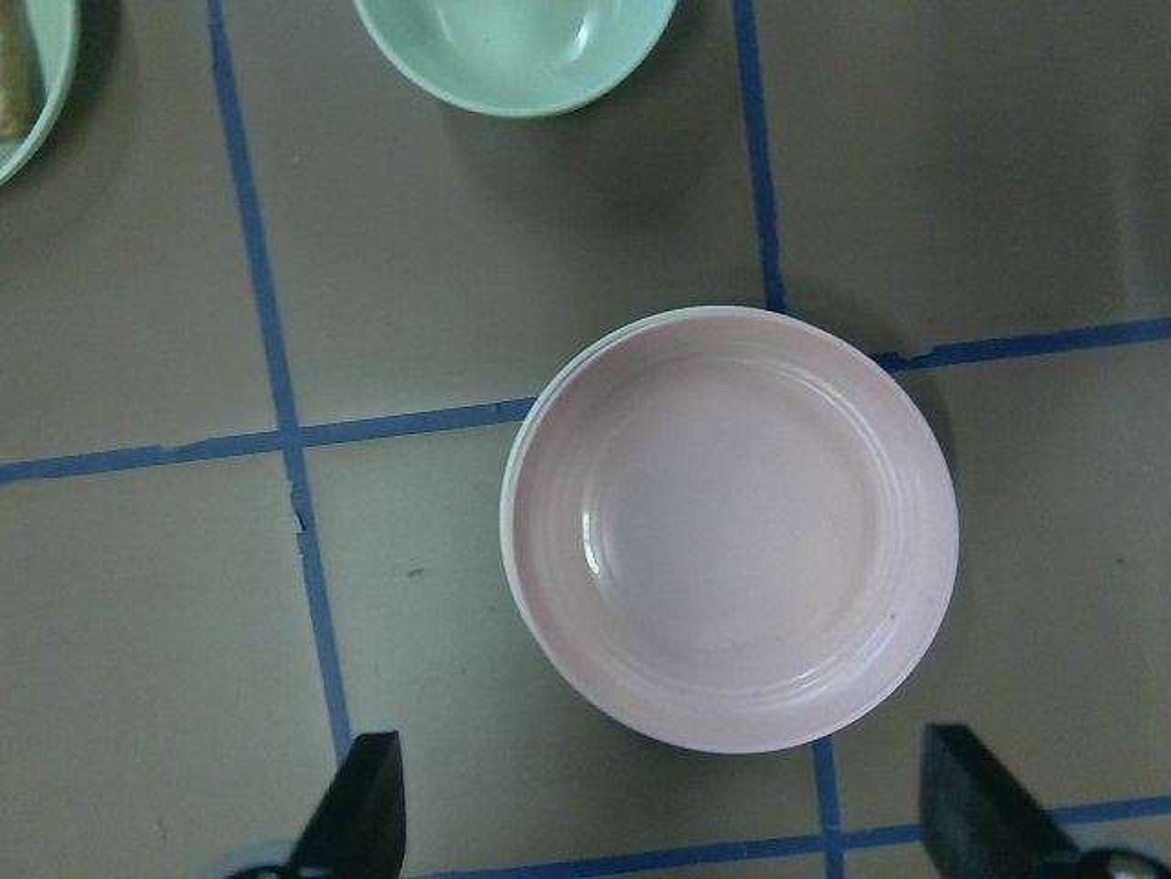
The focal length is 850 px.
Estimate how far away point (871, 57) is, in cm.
40.9
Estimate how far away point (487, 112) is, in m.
0.366
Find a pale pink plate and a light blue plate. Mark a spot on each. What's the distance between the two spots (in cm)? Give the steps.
Pale pink plate: at (729, 531), depth: about 43.1 cm
Light blue plate: at (489, 55), depth: about 40.2 cm
Offset across the image: about 25.8 cm
Depth offset = 43.1 - 40.2 = 2.9 cm
Straight-line distance = sqrt(offset across the image^2 + depth offset^2) = sqrt(25.8^2 + 2.9^2) = 26.0 cm
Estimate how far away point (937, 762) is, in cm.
13.9
